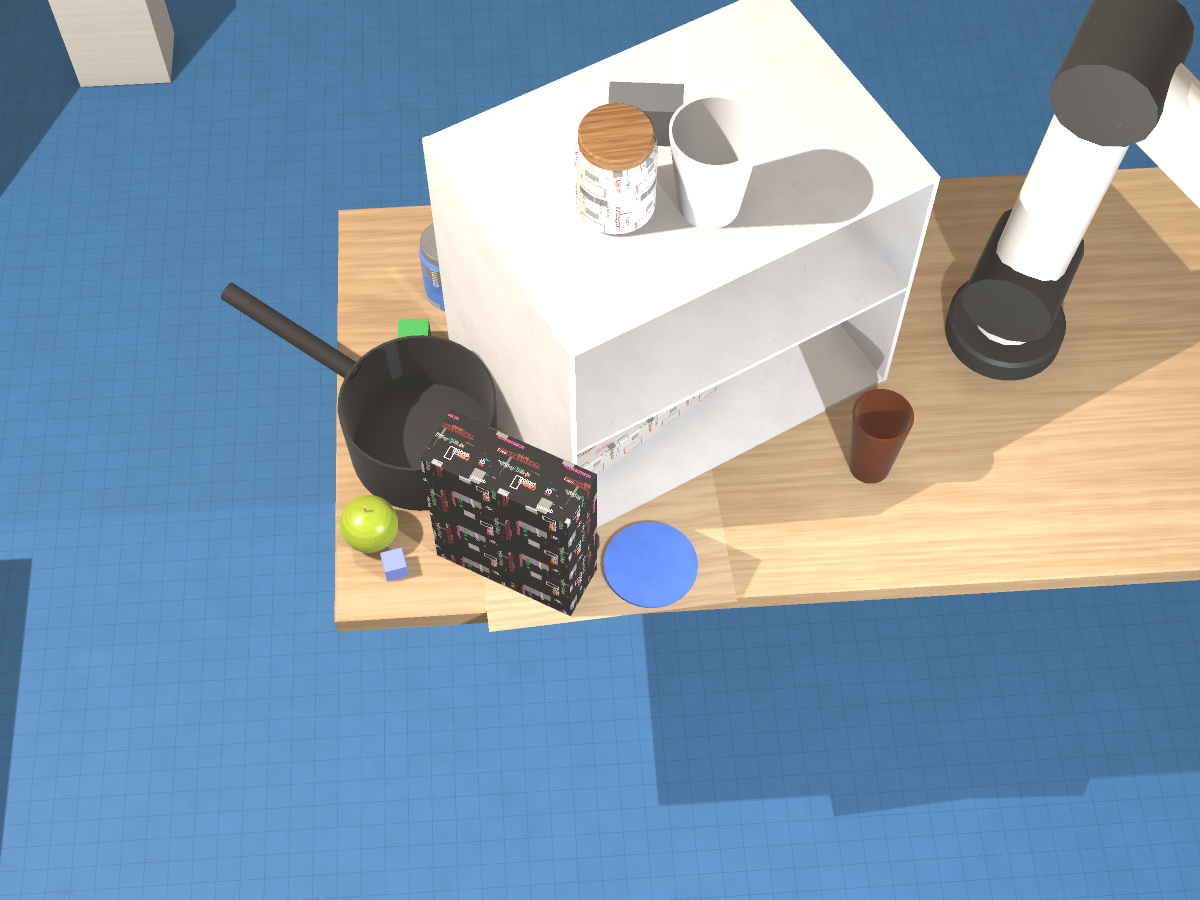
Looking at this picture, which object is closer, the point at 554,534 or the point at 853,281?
the point at 554,534

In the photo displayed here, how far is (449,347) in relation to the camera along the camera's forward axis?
1929mm

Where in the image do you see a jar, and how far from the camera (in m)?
[616,168], 1.571 m

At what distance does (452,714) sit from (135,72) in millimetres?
1305

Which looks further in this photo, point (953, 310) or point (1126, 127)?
point (953, 310)

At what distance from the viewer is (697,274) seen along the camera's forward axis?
5.363 ft

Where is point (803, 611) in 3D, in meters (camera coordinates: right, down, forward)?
(0.296, 0.235, 2.560)

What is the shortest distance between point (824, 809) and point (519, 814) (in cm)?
41.8

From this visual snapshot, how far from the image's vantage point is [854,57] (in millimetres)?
3092

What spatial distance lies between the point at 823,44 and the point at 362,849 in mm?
1255

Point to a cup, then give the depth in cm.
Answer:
(713, 143), 164.8 cm

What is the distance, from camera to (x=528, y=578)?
183.0cm

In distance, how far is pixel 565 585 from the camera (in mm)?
1799

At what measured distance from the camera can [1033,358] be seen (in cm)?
198.2

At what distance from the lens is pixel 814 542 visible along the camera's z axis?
1905 mm

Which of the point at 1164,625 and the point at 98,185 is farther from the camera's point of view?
the point at 98,185

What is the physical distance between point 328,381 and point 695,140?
1243mm

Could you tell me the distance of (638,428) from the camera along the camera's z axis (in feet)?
6.325

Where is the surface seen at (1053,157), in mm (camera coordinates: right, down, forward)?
(445, -287, 1726)
